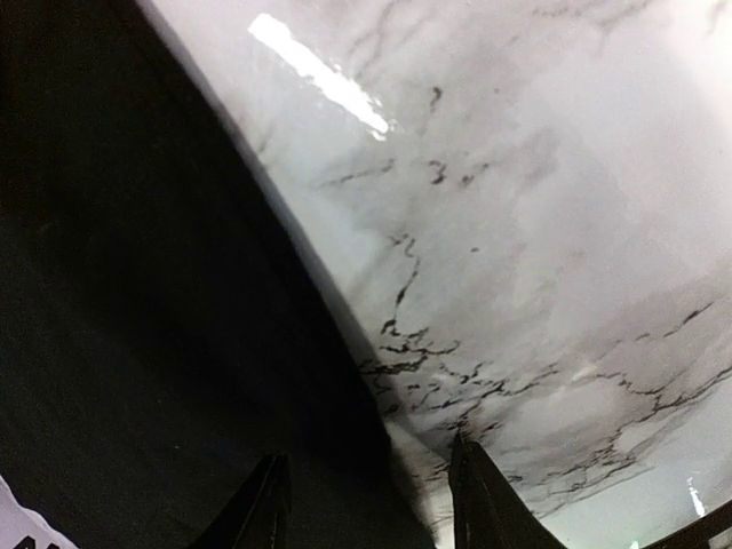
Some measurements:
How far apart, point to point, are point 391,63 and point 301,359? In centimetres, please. The distance is about 6.6 cm.
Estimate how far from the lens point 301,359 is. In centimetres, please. Estimated at 9.0 cm.
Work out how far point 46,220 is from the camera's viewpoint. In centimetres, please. About 9.0 cm from the camera.
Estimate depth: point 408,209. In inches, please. Around 2.9 in.
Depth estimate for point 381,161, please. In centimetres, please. Estimated at 7.2 cm.
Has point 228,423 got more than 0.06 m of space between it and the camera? yes
